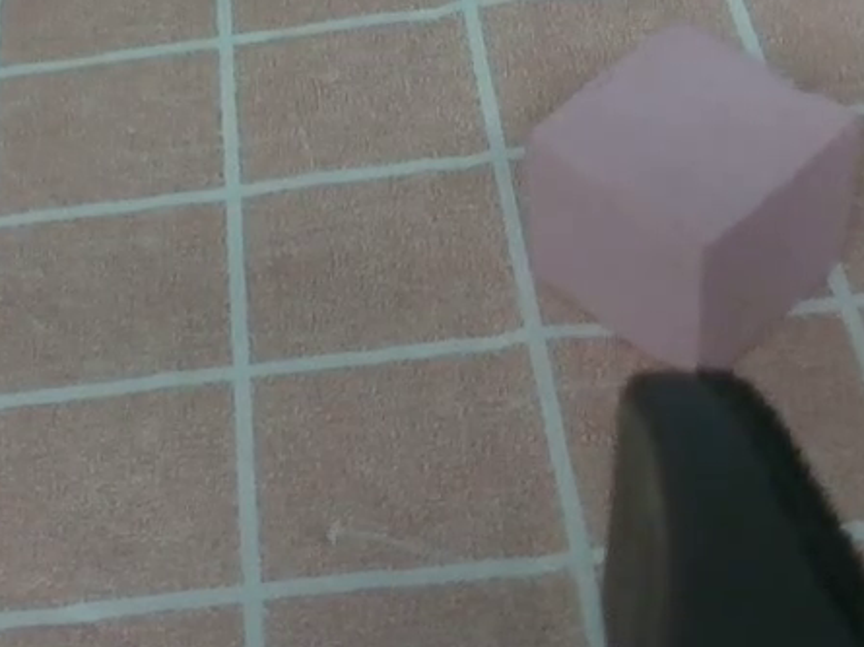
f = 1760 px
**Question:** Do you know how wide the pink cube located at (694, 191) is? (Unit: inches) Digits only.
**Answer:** 2.1

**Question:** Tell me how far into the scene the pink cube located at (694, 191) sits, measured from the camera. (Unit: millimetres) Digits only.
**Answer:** 254

